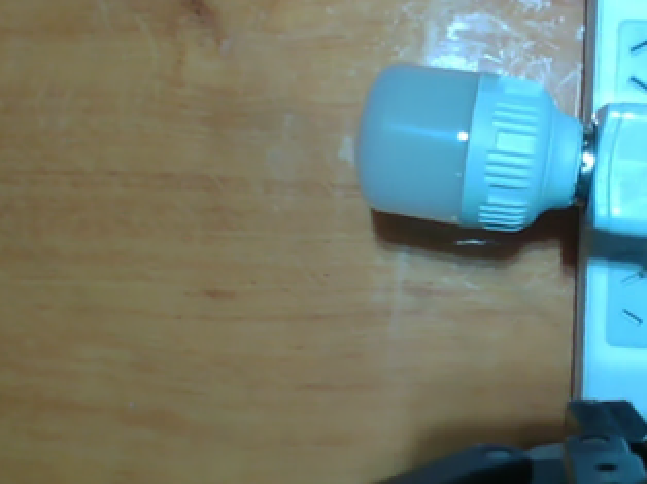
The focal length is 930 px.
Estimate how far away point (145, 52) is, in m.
0.371
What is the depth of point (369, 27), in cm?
36.9
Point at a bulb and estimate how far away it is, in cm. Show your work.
Location: (472, 145)
Opposite edges: (360, 136), (579, 163)
Size in pixels = √((579 − 360)² + (163 − 136)²) = 221 px
Real size ≈ 6.8 cm
Distance from the camera = focal length × real size ÷ size in pixels = 930 × 6.8 ÷ 221 = 28.6 cm
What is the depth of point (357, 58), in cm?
36.9
